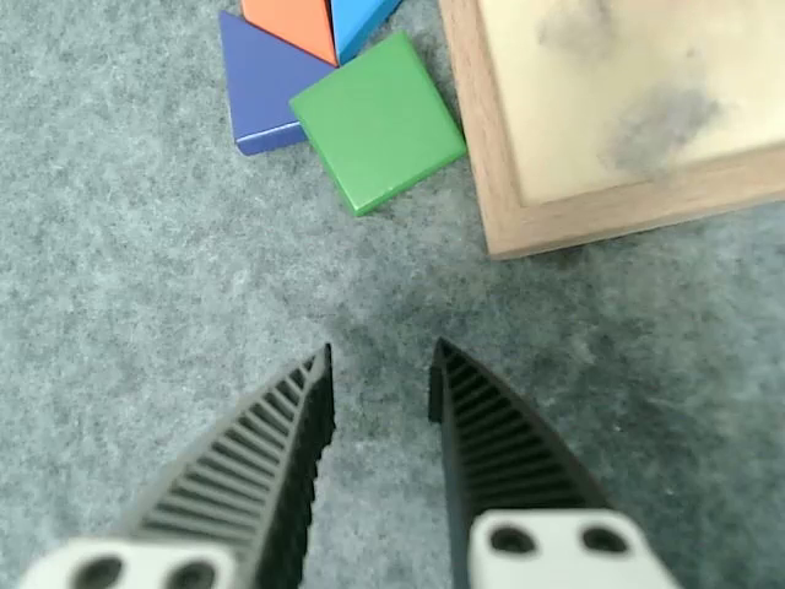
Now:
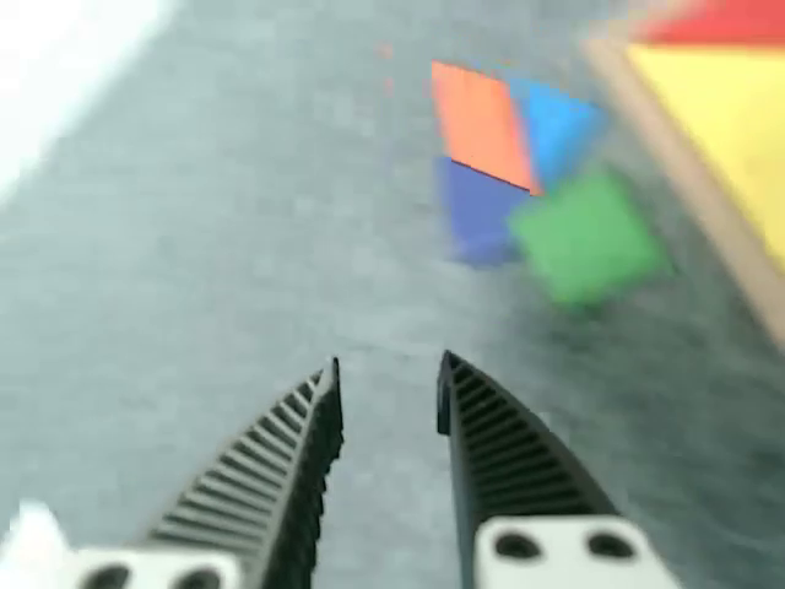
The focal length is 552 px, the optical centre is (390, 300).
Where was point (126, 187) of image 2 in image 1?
out of view
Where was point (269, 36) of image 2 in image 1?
out of view
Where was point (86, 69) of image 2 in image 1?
out of view
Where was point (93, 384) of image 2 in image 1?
out of view
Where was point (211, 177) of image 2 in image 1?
out of view
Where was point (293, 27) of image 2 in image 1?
out of view
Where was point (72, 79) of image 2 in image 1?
out of view
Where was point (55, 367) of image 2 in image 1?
out of view
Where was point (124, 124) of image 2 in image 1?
out of view
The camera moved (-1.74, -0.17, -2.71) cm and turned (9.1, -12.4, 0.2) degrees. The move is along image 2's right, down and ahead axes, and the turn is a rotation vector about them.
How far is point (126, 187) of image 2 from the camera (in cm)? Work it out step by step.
Match in image 1: out of view, so can't triangulate
Depth ≈ 29.5 cm
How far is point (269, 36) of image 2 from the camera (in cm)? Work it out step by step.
Match in image 1: out of view, so can't triangulate
Depth ≈ 27.0 cm
